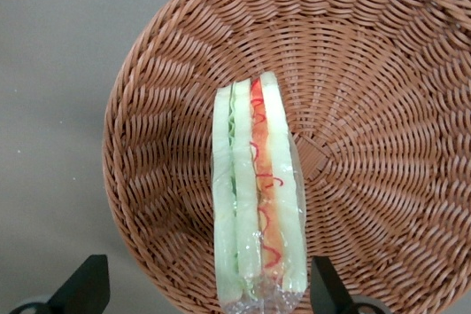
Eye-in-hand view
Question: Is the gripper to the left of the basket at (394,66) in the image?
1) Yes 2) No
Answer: 1)

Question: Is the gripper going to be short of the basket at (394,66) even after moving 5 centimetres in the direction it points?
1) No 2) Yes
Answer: 2)

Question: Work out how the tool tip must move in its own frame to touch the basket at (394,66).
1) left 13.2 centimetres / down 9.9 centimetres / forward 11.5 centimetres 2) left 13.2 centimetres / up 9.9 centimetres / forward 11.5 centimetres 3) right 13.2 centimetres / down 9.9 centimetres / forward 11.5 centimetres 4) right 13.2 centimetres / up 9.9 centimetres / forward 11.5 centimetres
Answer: 4)

